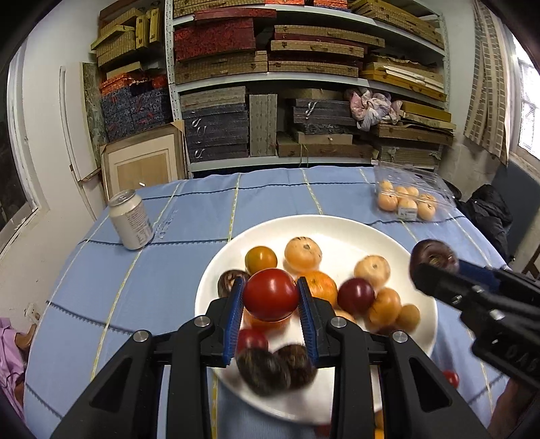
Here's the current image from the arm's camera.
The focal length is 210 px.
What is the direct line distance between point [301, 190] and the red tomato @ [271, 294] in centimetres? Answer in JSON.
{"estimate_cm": 35.8}

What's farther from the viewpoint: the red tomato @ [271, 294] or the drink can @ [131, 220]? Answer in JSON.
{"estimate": "drink can"}

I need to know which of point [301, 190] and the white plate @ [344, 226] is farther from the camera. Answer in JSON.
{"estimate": "point [301, 190]"}

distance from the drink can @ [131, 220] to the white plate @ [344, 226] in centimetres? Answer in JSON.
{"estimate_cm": 32.3}

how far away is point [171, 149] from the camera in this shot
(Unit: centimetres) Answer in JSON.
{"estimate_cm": 103.2}

